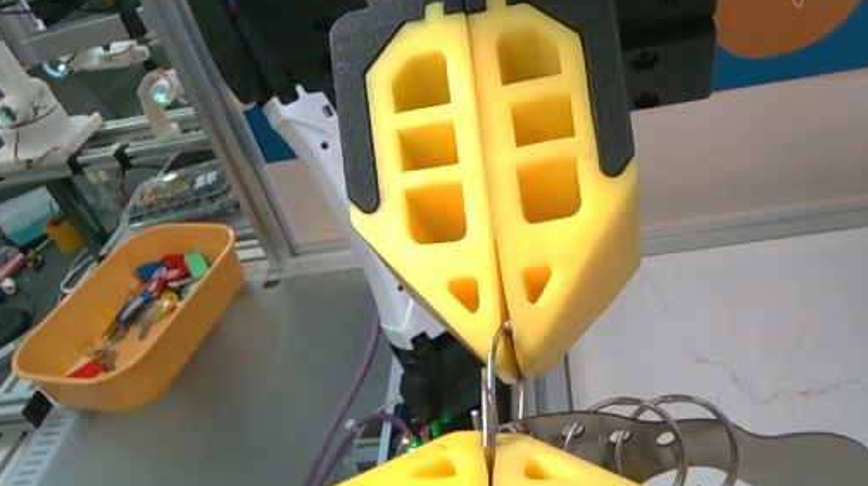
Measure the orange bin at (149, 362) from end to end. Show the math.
Actual size ~ 25.0 cm
Edge pixels: (59, 401), (231, 229)
Size in pixels = sqrt((231 - 59)**2 + (401 - 229)**2) = 243 px
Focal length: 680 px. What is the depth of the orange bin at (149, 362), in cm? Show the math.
Distance = focal length * actual size / size in pixels = 680 * 25.0 / 243 = 70.0 cm
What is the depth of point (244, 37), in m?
0.43
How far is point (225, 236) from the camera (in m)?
0.81
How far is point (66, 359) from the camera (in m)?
0.73
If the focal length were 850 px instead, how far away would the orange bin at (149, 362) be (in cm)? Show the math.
Distance = focal length * actual size / size in pixels = 850 * 25.0 / 243 = 87.4 cm
